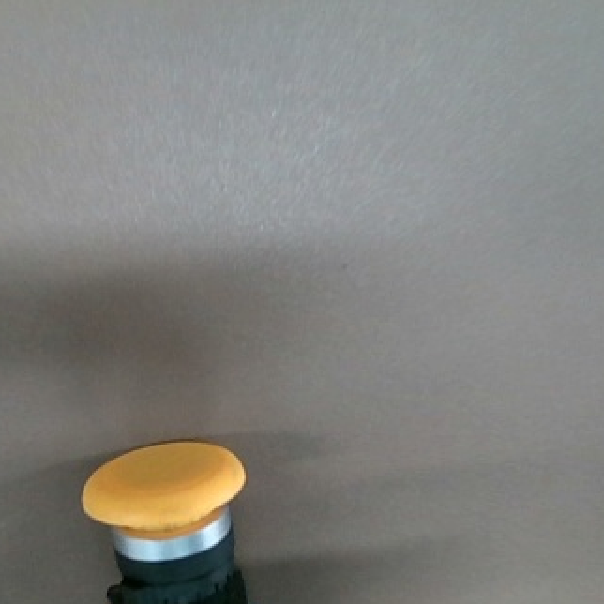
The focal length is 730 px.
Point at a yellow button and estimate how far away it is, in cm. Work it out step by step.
Position in the image: (160, 488)
Opposite edges: (82, 506), (244, 473)
Size in pixels = √((244 − 82)² + (506 − 473)²) = 165 px
Physical size ≈ 4.0 cm
Distance from the camera = focal length × physical size / size in pixels = 730 × 4.0 / 165 = 17.7 cm
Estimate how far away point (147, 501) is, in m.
0.170
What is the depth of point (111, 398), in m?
0.188
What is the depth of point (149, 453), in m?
0.189
